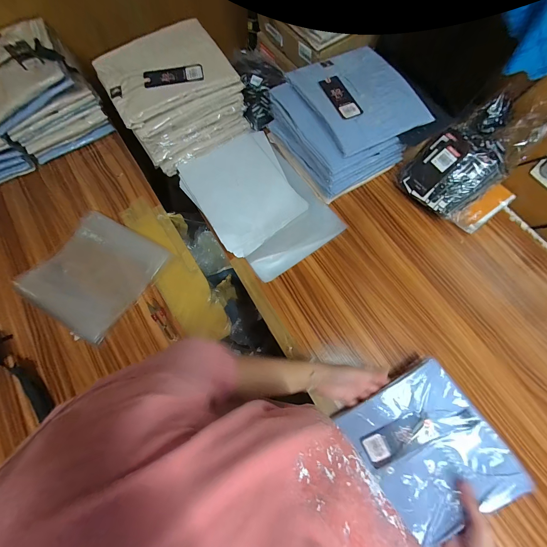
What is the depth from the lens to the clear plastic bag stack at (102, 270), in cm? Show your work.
Opposite edges: (127, 227), (55, 319)
Actual size parallel to the image plane ≈ 25.7 cm
Size in pixels = √((127 - 55)² + (319 - 227)²) = 117 px
Focal length ≈ 270 px
Distance from the camera = focal length · actual size / size in pixels = 270 · 25.7 / 117 = 59.3 cm
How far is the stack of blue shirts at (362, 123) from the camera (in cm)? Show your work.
Opposite edges: (296, 162), (398, 72)
Actual size parallel to the image plane ≈ 30.8 cm
Size in pixels = √((398 - 296)² + (162 - 72)²) = 136 px
Distance from the camera = focal length · actual size / size in pixels = 270 · 30.8 / 136 = 61.1 cm
